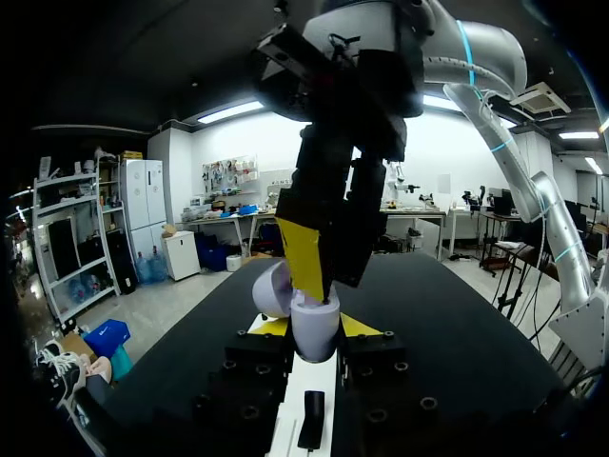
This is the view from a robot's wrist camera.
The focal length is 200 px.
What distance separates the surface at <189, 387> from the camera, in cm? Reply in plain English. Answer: From the lens, the surface at <189, 387> is about 18.5 cm away.
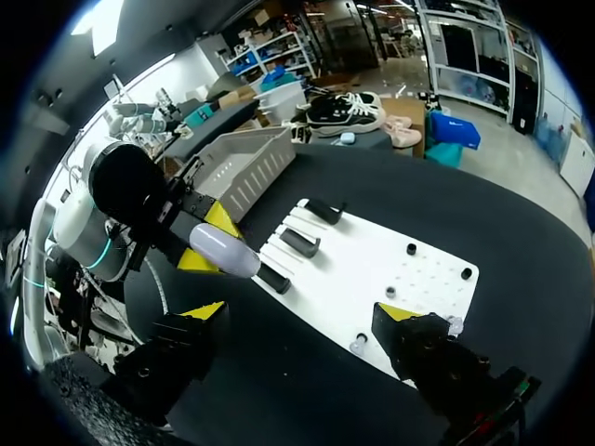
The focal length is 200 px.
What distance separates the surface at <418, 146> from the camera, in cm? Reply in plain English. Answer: From the lens, the surface at <418, 146> is about 83.8 cm away.
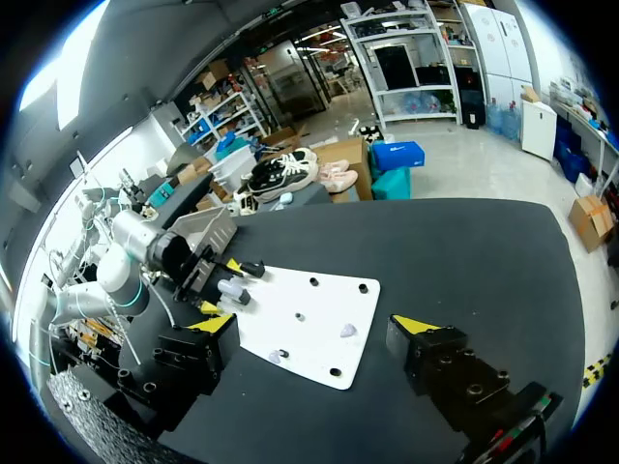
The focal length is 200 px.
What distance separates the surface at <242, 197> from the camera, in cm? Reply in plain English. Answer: From the lens, the surface at <242, 197> is about 96.1 cm away.
